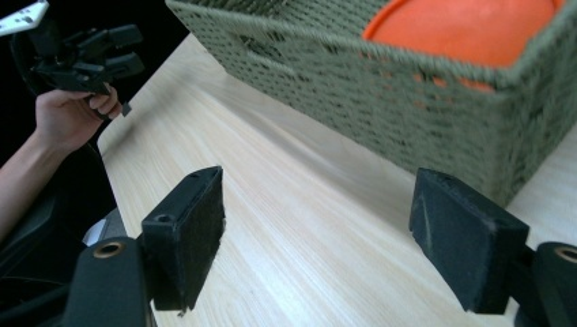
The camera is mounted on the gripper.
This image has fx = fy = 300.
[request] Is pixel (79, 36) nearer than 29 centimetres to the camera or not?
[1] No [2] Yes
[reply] [1]
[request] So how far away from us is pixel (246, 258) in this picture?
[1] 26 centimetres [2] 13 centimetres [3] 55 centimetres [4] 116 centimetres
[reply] [1]
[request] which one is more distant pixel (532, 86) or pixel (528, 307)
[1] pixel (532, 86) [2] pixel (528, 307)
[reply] [1]
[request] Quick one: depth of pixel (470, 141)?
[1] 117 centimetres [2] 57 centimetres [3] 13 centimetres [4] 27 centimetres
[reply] [3]
